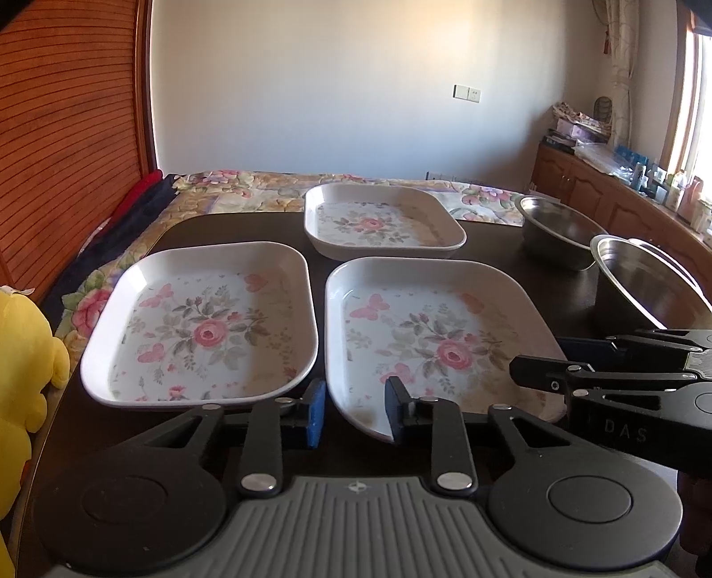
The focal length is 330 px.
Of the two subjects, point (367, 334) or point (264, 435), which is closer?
point (264, 435)

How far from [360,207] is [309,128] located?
1704mm

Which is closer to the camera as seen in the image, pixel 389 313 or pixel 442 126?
pixel 389 313

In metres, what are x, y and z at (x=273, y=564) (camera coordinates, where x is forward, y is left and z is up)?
(0.039, 0.013, -0.039)

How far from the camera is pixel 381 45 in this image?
1436 millimetres

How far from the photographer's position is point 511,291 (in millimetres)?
231

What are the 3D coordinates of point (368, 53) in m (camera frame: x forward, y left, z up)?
(1.469, -0.055, 1.454)

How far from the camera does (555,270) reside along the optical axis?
306 mm

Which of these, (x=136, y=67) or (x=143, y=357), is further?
(x=136, y=67)

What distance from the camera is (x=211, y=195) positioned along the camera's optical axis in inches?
38.72

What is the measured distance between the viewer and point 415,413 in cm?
10.4

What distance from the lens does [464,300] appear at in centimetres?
24.3

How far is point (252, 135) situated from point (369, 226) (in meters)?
1.83

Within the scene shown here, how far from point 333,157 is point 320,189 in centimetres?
171.3

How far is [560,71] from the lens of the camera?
1.45 metres

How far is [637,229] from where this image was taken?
1.10 m

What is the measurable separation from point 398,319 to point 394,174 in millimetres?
1953

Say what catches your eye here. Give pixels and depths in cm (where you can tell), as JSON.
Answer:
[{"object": "dark table", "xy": [249, 227], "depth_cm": 31.7}, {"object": "floral bedspread", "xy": [249, 187], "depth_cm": 110.4}, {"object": "yellow plush toy", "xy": [22, 356]}]
